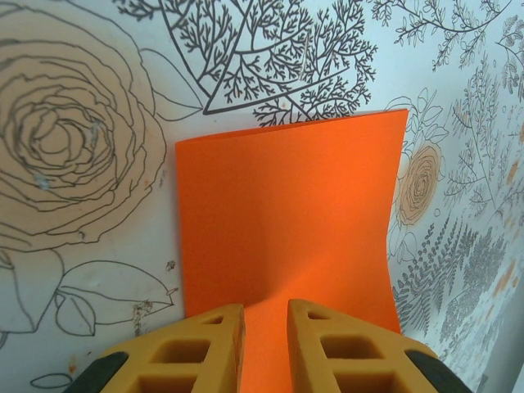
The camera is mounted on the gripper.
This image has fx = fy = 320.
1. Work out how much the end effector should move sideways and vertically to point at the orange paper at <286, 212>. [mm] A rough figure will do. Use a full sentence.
To center the orange paper at <286, 212> on the tool axis, the gripper moves 6 millimetres to the right and 28 millimetres up.
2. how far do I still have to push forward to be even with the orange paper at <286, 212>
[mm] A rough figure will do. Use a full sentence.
The fingertips would come level with the orange paper at <286, 212> after a forward move of 12 millimetres.
